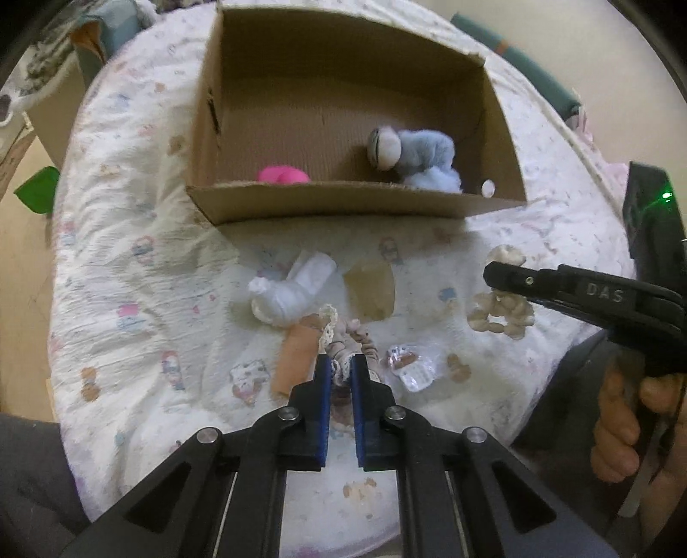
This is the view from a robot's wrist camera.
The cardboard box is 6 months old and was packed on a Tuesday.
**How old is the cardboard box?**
6 months.

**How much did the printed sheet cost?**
Can't tell from the photo.

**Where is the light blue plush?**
Inside the cardboard box.

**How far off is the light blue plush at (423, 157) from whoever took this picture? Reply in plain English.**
It's roughly 21.1 centimetres from the lens.

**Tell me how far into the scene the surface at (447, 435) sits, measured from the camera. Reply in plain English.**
7.1 centimetres or so.

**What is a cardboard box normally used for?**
It is used for storing or carrying things.

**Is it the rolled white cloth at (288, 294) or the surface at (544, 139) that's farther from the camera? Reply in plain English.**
The surface at (544, 139), it's more distant.

